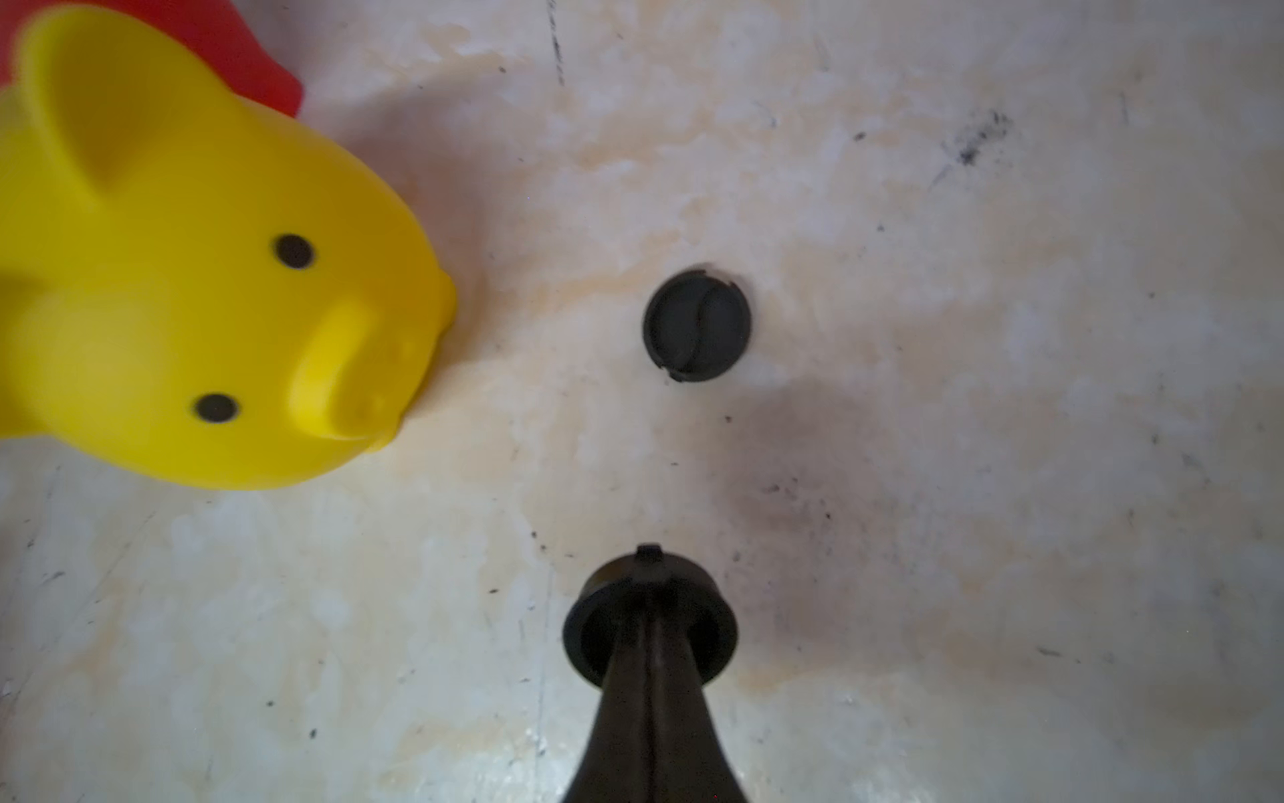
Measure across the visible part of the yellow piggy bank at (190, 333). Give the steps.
True span ≈ 8.6 cm
Edges: (152, 476), (253, 102)
Span in pixels = √((253 - 152)² + (476 - 102)²) = 387 px
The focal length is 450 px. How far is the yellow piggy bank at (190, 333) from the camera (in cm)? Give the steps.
Distance = focal length × true span / span in pixels = 450 × 8.6 / 387 = 10.0 cm
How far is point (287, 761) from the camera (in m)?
0.162
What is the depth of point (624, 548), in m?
0.149
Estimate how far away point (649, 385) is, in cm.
15.6
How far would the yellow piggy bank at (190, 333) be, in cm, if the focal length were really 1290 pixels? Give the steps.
Distance = focal length × true span / span in pixels = 1290 × 8.6 / 387 = 28.7 cm
